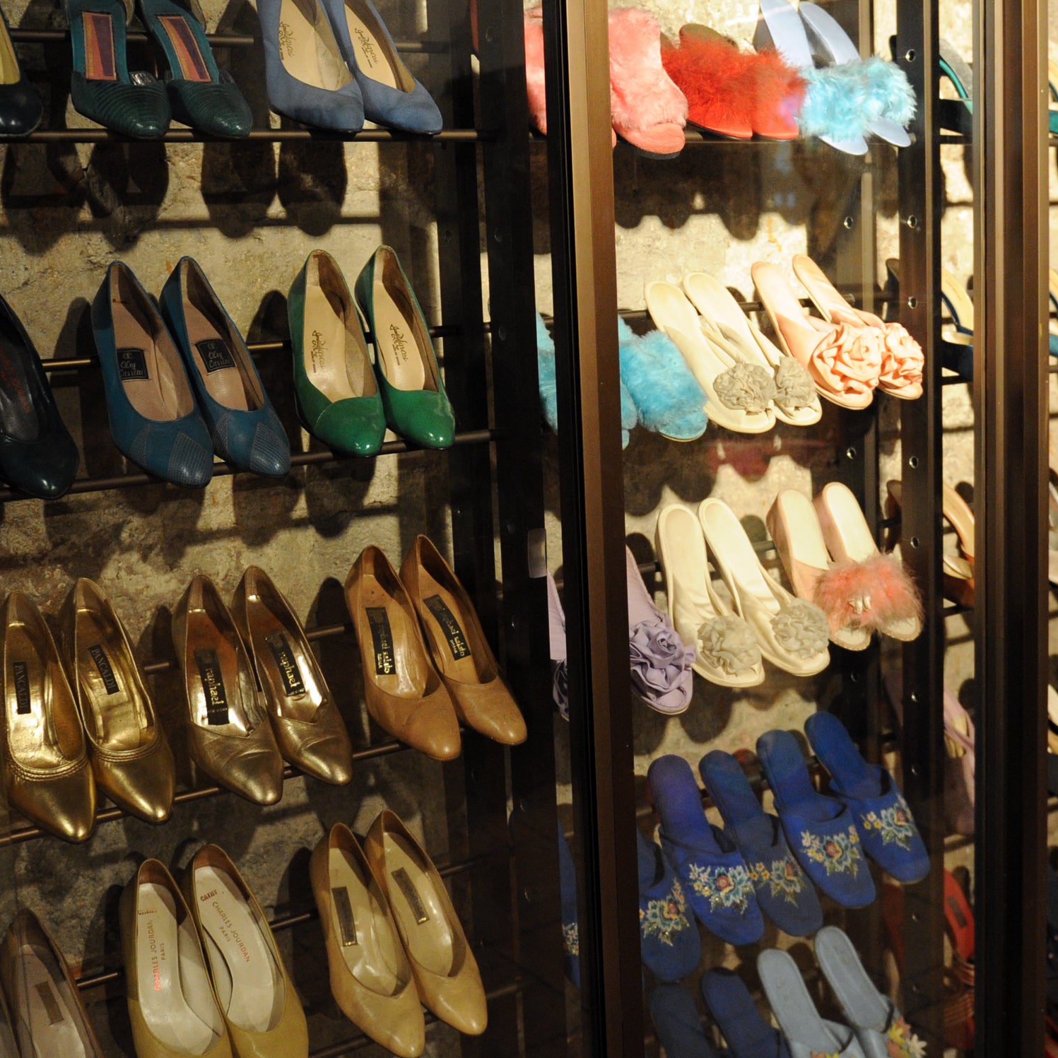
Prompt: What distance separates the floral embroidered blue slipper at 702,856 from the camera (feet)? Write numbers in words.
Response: five feet

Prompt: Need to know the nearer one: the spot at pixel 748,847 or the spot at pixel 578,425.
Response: the spot at pixel 578,425

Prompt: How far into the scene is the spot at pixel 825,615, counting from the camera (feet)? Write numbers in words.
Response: five feet

